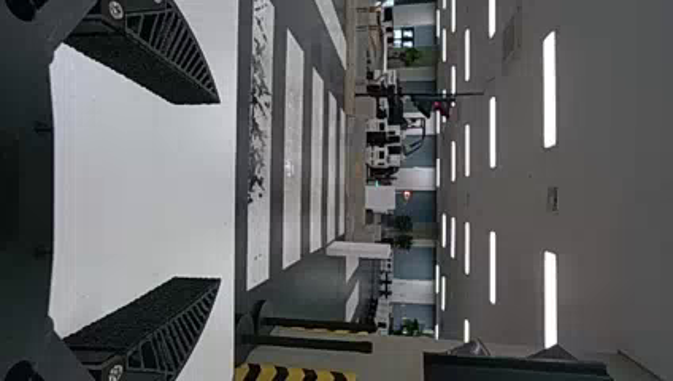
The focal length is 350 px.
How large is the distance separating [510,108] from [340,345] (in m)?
4.57

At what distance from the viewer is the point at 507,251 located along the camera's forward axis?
5.30 m

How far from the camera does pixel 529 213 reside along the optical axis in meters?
4.42

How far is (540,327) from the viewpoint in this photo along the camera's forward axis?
398.2 centimetres

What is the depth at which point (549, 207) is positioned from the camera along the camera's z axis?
378.2 cm

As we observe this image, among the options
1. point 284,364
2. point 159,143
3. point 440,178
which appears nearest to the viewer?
point 159,143

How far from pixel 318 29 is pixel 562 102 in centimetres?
294.7

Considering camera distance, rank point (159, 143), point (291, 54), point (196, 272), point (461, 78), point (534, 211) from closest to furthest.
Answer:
1. point (159, 143)
2. point (196, 272)
3. point (291, 54)
4. point (534, 211)
5. point (461, 78)

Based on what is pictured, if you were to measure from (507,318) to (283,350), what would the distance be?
13.491ft

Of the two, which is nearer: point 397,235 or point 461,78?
point 461,78

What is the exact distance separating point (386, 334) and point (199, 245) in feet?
32.45

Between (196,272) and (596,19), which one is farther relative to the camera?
(596,19)

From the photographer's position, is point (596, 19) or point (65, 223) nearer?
point (65, 223)

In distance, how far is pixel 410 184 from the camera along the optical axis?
1317.1 cm

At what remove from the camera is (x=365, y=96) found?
6.72 meters

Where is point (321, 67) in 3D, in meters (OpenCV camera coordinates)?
(-0.273, -1.621, 4.588)

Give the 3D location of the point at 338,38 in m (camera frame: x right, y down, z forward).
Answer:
(-0.051, -2.519, 5.765)

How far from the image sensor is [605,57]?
9.153 ft

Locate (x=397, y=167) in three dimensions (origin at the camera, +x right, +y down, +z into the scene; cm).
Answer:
(176.0, -68.1, 1091.7)

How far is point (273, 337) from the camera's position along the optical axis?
2243 mm

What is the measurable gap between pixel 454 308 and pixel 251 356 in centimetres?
849.8

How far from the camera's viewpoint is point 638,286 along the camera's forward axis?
236.7cm

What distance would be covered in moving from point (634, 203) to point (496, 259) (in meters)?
3.67
